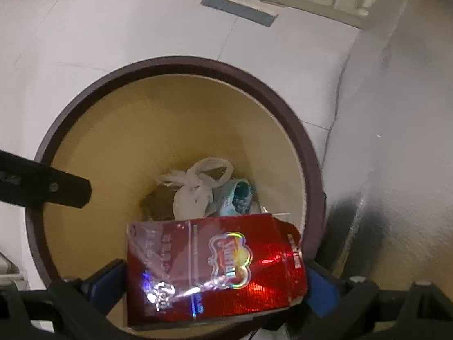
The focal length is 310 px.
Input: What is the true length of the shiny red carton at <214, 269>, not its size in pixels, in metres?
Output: Roughly 0.073 metres at its longest.
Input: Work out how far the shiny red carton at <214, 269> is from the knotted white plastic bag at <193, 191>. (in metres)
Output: About 0.311 metres apart.
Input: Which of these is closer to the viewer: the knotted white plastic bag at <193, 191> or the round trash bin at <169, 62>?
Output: The round trash bin is the nearer one.
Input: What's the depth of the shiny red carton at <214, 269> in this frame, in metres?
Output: The shiny red carton at <214, 269> sits about 0.119 metres away.
